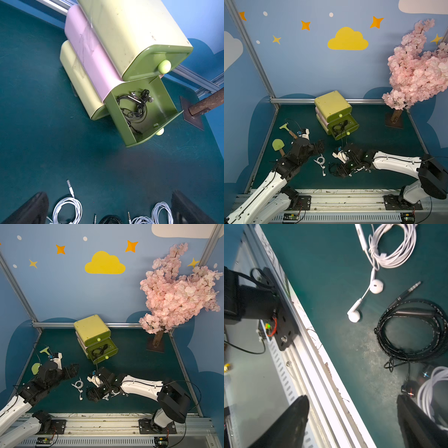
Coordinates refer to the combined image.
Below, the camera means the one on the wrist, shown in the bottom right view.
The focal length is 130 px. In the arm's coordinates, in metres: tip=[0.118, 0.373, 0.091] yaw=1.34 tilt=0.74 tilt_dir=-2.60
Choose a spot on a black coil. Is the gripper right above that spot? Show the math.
Black coil: at (416, 328)
Spot straight below the gripper: (384, 377)
Error right in the image ≈ 0.037 m
Error up in the image ≈ 0.057 m
Image right, in the arm's axes = (cos(yaw), sin(yaw)) = (cos(1.34), sin(1.34)) = (0.229, 0.973)
Image up, in the arm's axes = (-sin(yaw), cos(yaw)) = (-0.973, 0.229)
Move = error right × image right + error up × image up = 0.037 × (0.229, 0.973) + 0.057 × (-0.973, 0.229) = (-0.047, 0.049) m
Target = tip + move = (0.118, 0.373) + (-0.047, 0.049) = (0.071, 0.422) m
Distance to move = √((-0.047)² + 0.049²) = 0.068 m
Lined up (within 0.02 m)? 0.068 ≥ 0.02, so no
